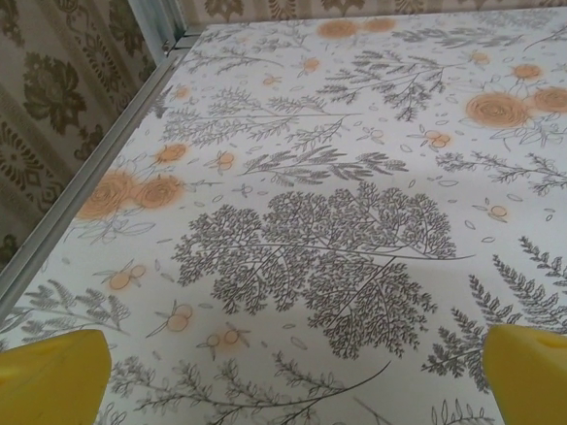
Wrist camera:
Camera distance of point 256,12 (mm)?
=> 444 mm.
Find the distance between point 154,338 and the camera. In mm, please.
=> 191 mm.
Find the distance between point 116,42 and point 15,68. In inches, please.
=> 5.2 in.
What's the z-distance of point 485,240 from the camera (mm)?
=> 197 mm.
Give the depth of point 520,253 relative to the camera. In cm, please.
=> 18.9 cm.
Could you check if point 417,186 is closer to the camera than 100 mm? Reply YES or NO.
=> NO.
